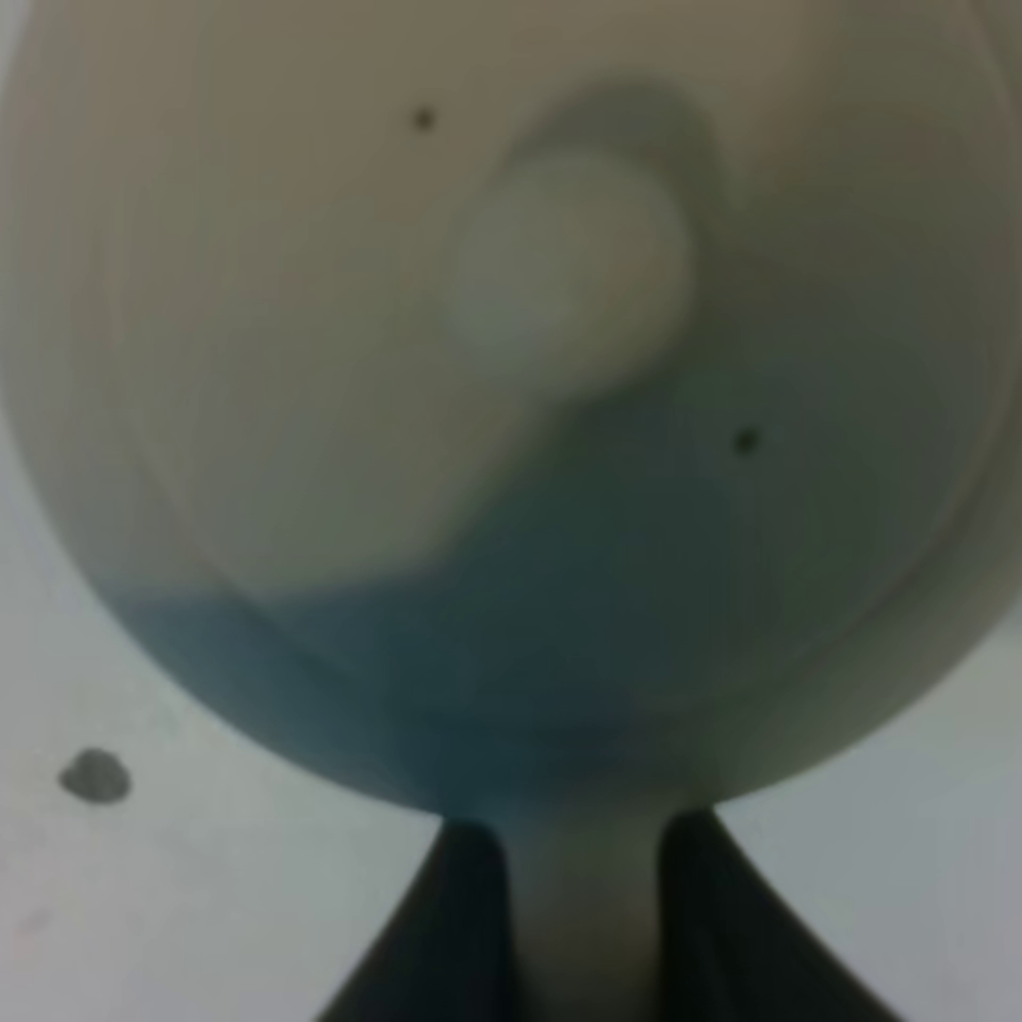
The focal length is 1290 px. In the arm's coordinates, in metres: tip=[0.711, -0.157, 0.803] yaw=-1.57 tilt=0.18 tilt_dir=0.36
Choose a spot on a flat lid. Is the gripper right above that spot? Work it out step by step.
Flat lid: at (299, 254)
Going straight down, the gripper lands at: (545, 696)
Offset right in the picture ≈ -0.028 m
Offset up in the picture ≈ 0.051 m
Picture right, in the arm's axes = (cos(yaw), sin(yaw)) = (cos(-1.57), sin(-1.57)) = (0.001, -1.000)
Picture up, in the arm's axes = (-sin(yaw), cos(yaw)) = (1.000, 0.001)
Move = offset right · picture right + offset up · picture up = -0.028 · (0.001, -1.000) + 0.051 · (1.000, 0.001) = (0.051, 0.028) m
Goal = tip + move = (0.711, -0.157) + (0.051, 0.028) = (0.762, -0.129) m
Distance to move = √(0.051² + 0.028²) = 0.058 m
Lined up (within 0.02 m)? 0.058 ≥ 0.02, so no
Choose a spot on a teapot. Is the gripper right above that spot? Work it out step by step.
Teapot: at (554, 384)
Going straight down, the gripper lands at: (545, 696)
Offset right in the picture ≈ 0.000 m
Offset up in the picture ≈ 0.038 m
Picture right, in the arm's axes = (cos(yaw), sin(yaw)) = (cos(-1.57), sin(-1.57)) = (0.001, -1.000)
Picture up, in the arm's axes = (-sin(yaw), cos(yaw)) = (1.000, 0.001)
Move = offset right · picture right + offset up · picture up = 0.000 · (0.001, -1.000) + 0.038 · (1.000, 0.001) = (0.038, 0.000) m
Goal = tip + move = (0.711, -0.157) + (0.038, 0.000) = (0.749, -0.157) m
Distance to move = √(0.038² + 0.000²) = 0.038 m
Lined up (within 0.02 m)? 0.038 ≥ 0.02, so no
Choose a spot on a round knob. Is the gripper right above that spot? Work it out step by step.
Round knob: at (571, 275)
Going straight down, the gripper lands at: (545, 696)
Offset right in the picture ≈ 0.002 m
Offset up in the picture ≈ 0.050 m
Picture right, in the arm's axes = (cos(yaw), sin(yaw)) = (cos(-1.57), sin(-1.57)) = (0.001, -1.000)
Picture up, in the arm's axes = (-sin(yaw), cos(yaw)) = (1.000, 0.001)
Move = offset right · picture right + offset up · picture up = 0.002 · (0.001, -1.000) + 0.050 · (1.000, 0.001) = (0.050, -0.002) m
Goal = tip + move = (0.711, -0.157) + (0.050, -0.002) = (0.761, -0.159) m
Distance to move = √(0.050² + (-0.002)²) = 0.050 m
Lined up (within 0.02 m)? 0.050 ≥ 0.02, so no
